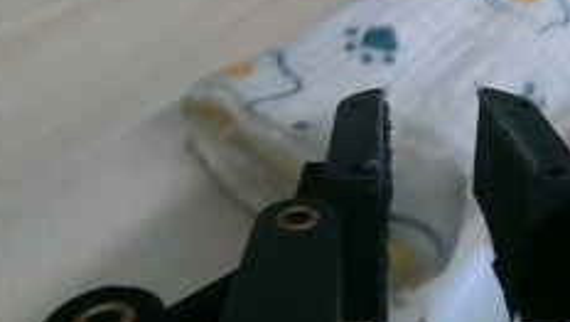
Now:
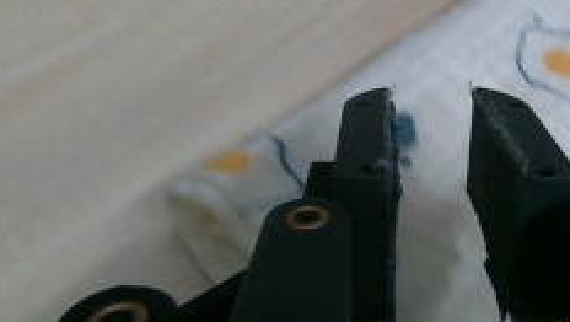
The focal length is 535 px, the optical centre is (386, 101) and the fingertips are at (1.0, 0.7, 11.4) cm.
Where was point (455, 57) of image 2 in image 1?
out of view
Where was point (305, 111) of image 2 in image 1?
[302, 36]
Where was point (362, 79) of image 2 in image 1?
[349, 10]
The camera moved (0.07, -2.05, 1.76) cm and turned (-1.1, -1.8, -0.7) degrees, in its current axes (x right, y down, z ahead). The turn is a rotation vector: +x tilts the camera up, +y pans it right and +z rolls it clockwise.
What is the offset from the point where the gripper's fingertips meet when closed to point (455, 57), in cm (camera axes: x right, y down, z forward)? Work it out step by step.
In image 1: out of view, so can't triangulate
Depth ≈ 14.8 cm
Right of the camera = (x − centre x) × depth / focal length = (455 − 386) × 14.8 / 535 = 1.9 cm
Down from the camera = (y − centre y) × depth / focal length = (57 − 101) × 14.8 / 535 = -1.2 cm
Offset = (right, down, depth) − fingertips = (1.9, -1.2, 14.8) − (1.0, 0.7, 11.4) = (0.9, -1.9, 3.4) cm
Between the fingers? no
